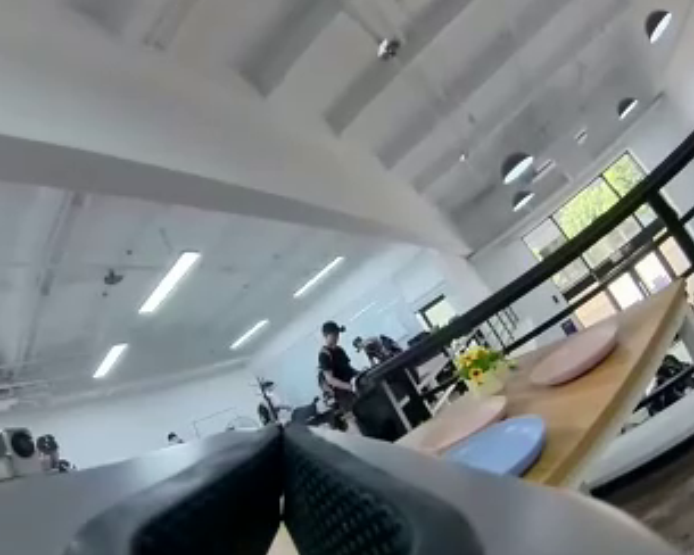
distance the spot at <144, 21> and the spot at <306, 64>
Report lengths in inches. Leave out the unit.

67.8

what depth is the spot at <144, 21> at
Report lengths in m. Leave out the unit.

1.617

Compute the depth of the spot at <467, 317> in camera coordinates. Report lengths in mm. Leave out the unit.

1595

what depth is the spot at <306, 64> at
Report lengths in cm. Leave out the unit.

301.7

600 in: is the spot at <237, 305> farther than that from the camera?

No

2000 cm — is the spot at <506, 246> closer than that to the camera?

Yes

